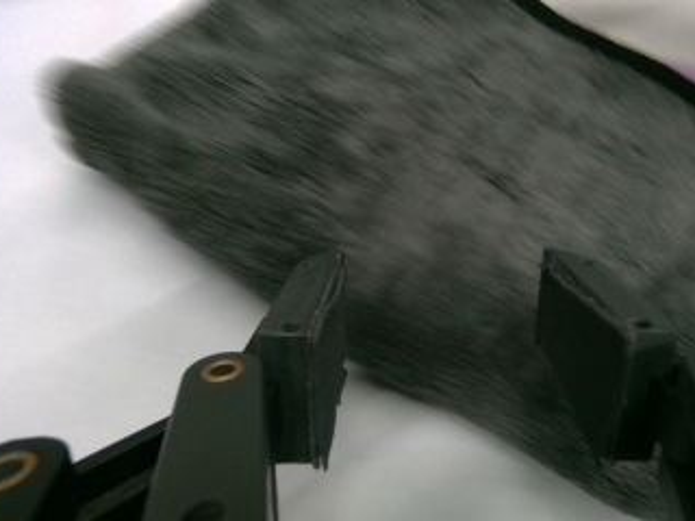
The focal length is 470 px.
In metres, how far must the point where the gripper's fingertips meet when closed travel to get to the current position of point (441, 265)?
0.02

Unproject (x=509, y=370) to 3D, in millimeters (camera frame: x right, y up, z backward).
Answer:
(38, -26, -108)

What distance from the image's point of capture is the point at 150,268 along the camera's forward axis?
138mm

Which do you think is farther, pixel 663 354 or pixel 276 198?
pixel 276 198

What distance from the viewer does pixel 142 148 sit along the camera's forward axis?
12.2 cm

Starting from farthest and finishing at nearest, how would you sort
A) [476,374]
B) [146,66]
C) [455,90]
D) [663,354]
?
[455,90]
[146,66]
[476,374]
[663,354]

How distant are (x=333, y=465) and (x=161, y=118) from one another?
100 millimetres

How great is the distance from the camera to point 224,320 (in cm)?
13.0

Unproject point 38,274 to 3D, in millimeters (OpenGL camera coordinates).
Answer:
(-83, -4, -135)

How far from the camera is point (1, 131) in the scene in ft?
0.51

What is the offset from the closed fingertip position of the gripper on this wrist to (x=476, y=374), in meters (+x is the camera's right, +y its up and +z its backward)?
(0.009, -0.019, 0.004)

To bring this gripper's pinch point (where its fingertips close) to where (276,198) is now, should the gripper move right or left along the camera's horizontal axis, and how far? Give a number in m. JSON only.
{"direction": "left", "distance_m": 0.039}

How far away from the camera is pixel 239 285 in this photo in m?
0.12

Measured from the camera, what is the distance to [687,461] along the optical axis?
0.06 metres

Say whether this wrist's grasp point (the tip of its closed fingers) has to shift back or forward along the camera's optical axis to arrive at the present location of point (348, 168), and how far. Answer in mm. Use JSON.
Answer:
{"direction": "forward", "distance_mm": 28}

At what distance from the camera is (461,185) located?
14.8 centimetres

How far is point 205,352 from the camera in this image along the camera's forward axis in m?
0.13

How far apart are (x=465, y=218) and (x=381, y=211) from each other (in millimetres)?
26

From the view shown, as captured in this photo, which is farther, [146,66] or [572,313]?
[146,66]

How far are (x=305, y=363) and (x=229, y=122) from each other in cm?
9.0

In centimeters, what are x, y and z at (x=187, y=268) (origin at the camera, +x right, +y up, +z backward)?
(-4.4, -0.2, -13.7)

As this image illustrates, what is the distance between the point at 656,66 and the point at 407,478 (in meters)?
0.19

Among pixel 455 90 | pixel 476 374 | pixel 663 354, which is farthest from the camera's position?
pixel 455 90

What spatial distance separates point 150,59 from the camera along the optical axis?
0.474ft

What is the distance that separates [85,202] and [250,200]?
58mm

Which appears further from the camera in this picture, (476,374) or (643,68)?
(643,68)

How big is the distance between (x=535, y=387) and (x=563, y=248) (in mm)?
51
